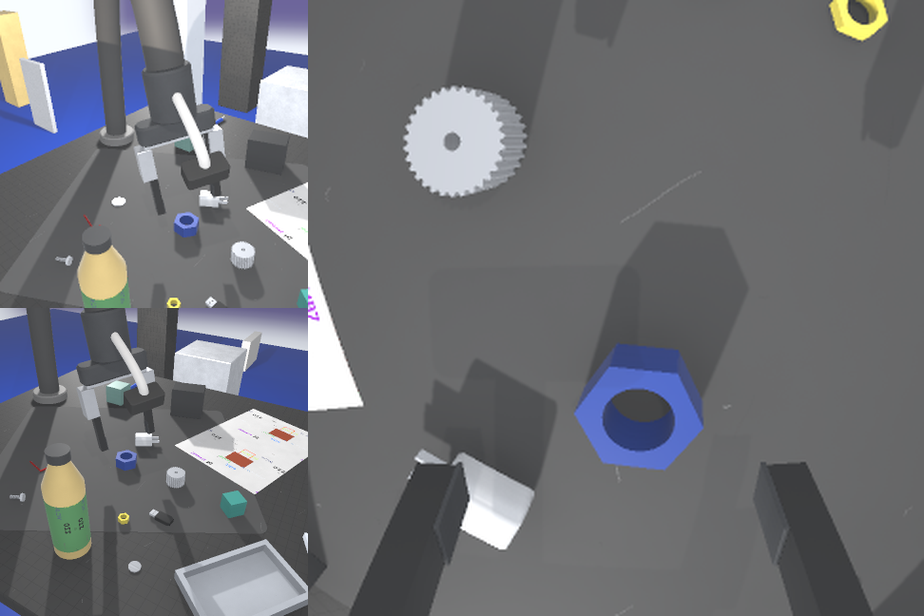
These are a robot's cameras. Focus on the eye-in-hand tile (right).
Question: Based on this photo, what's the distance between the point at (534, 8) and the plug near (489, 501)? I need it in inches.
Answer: 7.2

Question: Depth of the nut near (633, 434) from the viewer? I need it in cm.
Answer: 18.5

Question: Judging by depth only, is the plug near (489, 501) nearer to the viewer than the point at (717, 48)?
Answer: no

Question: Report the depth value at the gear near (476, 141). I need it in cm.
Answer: 14.6

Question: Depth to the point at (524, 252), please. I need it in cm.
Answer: 17.9

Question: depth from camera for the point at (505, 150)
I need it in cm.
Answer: 15.1

